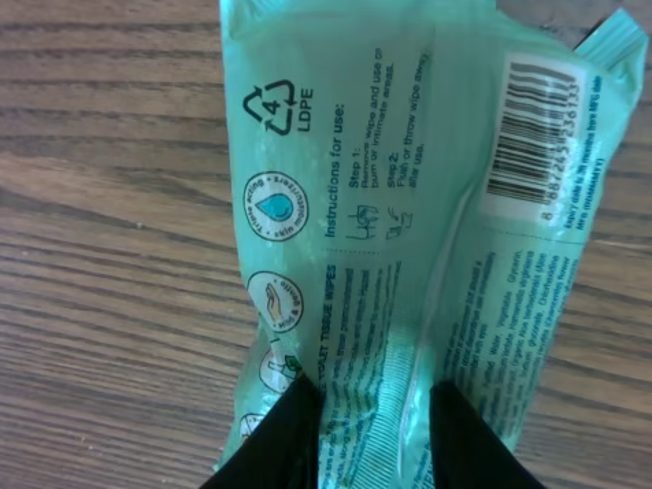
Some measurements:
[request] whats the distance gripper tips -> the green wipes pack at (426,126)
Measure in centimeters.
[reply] 5.8 centimeters
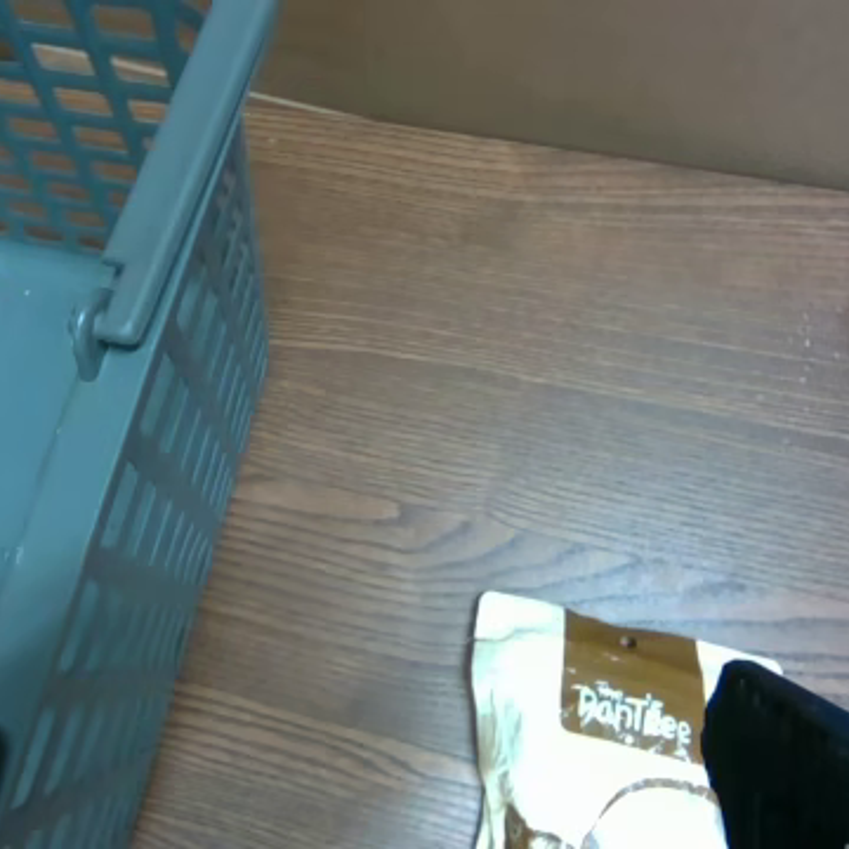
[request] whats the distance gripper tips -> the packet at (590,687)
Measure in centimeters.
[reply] 31.5 centimeters
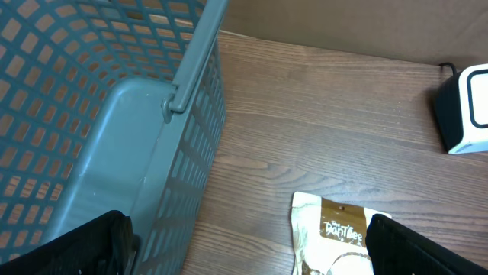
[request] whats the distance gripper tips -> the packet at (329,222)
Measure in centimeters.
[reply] 31.5 centimeters
